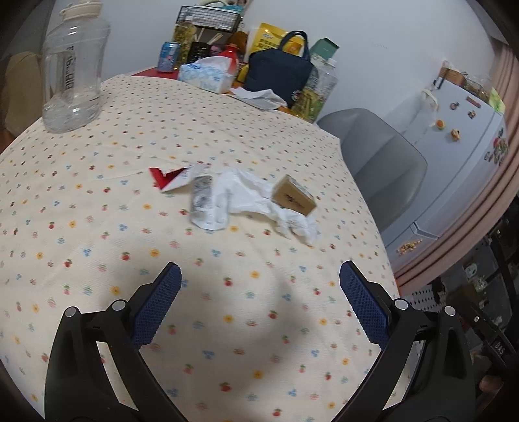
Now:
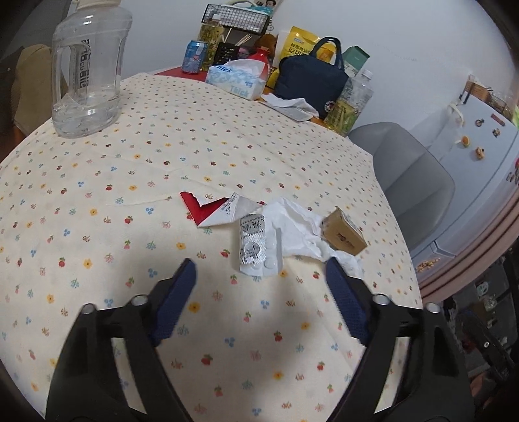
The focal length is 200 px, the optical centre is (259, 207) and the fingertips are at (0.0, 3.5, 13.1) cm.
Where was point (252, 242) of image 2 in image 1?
[200, 196]
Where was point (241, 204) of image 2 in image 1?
[196, 170]
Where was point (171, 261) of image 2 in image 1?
[139, 218]
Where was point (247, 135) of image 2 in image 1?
[211, 123]
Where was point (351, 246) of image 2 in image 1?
[300, 207]
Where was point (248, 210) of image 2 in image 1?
[200, 173]
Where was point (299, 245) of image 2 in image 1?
[248, 204]
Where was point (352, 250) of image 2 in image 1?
[301, 210]
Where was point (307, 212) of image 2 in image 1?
[259, 180]
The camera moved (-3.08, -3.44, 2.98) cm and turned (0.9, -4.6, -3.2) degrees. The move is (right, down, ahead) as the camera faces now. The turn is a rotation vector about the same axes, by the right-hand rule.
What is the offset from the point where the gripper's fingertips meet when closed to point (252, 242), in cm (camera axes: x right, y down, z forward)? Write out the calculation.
Match in image 1: (200, 196)
Lens distortion: small
Without the rotation = (200, 196) rotated by (-0.9, 4.6, 3.2) degrees = (218, 197)
Shift in y = 197 − 242 = -45 px
Pixels from centre = 197 − 207 = -10 px
Depth = (focal length × move down − pixels from centre × move ahead) ÷ shift = (200 × (-3.44) − (-10) × 2.98) ÷ (-45) = (-688 − (-29.8)) ÷ (-45) = -658.2 ÷ (-45) = 14.6 cm
Right of the camera = (x − centre x) × depth ÷ focal length = (252 − 259) × 14.6 ÷ 200 = -0.5 cm
Down from the camera = (y − centre y) × depth ÷ focal length = (242 − 207) × 14.6 ÷ 200 = 2.6 cm
Offset = (right, down, depth) − fingertips = (-0.5, 2.6, 14.6) − (0.0, 3.5, 13.1) = (-0.5, -0.9, 1.5) cm
If I closed now, would that point be between the fingertips? no
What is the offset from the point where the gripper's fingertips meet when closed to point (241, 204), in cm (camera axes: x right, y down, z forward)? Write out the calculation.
Match in image 1: (196, 170)
Lens distortion: small
Without the rotation = (196, 170) rotated by (-0.9, 4.6, 3.2) degrees = (215, 171)
Shift in y = 171 − 204 = -33 px
Pixels from centre = 171 − 207 = -36 px
Depth = (focal length × move down − pixels from centre × move ahead) ÷ shift = (200 × (-3.44) − (-36) × 2.98) ÷ (-33) = (-688 − (-107.28)) ÷ (-33) = -580.72 ÷ (-33) = 17.6 cm
Right of the camera = (x − centre x) × depth ÷ focal length = (241 − 259) × 17.6 ÷ 200 = -1.6 cm
Down from the camera = (y − centre y) × depth ÷ focal length = (204 − 207) × 17.6 ÷ 200 = -0.3 cm
Offset = (right, down, depth) − fingertips = (-1.6, -0.3, 17.6) − (0.0, 3.5, 13.1) = (-1.6, -3.8, 4.5) cm
If I closed now, would that point be between the fingertips? no
